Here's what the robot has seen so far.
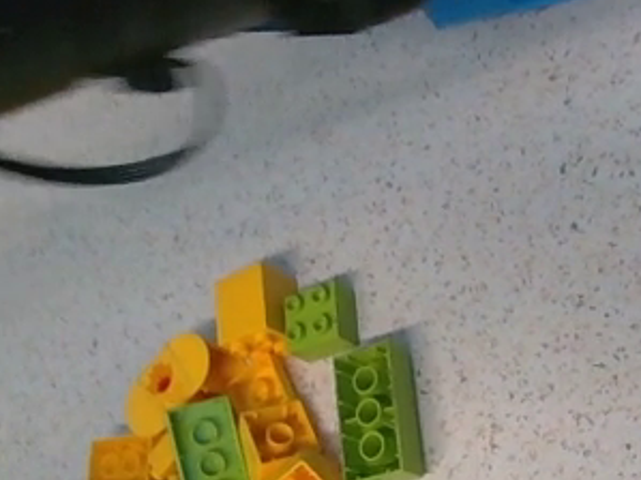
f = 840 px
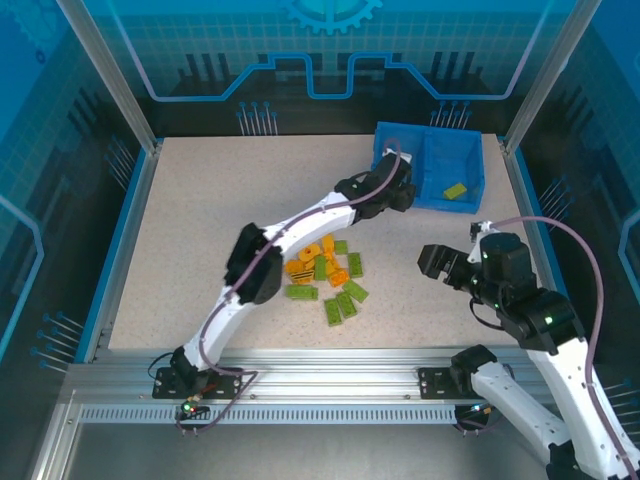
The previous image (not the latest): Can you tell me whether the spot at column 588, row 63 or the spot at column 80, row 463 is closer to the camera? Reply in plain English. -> Looks like the spot at column 588, row 63.
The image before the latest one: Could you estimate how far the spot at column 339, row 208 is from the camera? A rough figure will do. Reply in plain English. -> About 47 cm from the camera.
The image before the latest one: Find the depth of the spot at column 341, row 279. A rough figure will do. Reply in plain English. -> Its depth is about 45 cm.
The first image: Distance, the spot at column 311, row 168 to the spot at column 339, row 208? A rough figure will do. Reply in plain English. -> Straight line: 4 cm.
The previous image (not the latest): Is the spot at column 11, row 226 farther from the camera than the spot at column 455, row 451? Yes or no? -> yes
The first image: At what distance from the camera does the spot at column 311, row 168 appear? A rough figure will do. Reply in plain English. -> Close to 49 cm.
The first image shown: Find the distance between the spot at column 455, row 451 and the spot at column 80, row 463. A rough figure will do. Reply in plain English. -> Straight line: 25 cm.
